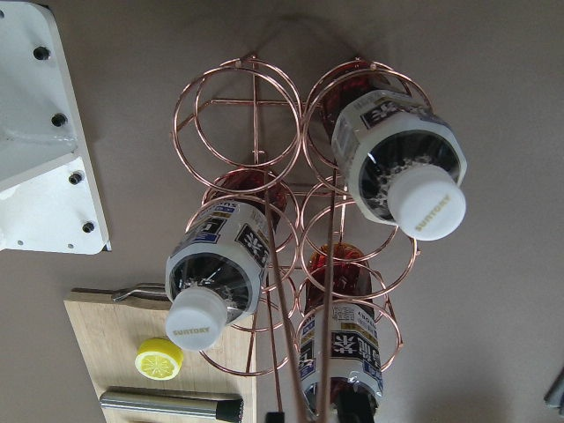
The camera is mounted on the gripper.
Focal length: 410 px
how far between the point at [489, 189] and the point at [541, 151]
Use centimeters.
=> 5.7 cm
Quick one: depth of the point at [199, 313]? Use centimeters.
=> 23.0 cm
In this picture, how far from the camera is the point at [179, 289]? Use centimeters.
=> 25.4 cm
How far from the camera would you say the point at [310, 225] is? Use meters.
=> 0.421 m
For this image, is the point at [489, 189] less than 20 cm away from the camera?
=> no
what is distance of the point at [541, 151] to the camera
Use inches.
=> 15.2 in
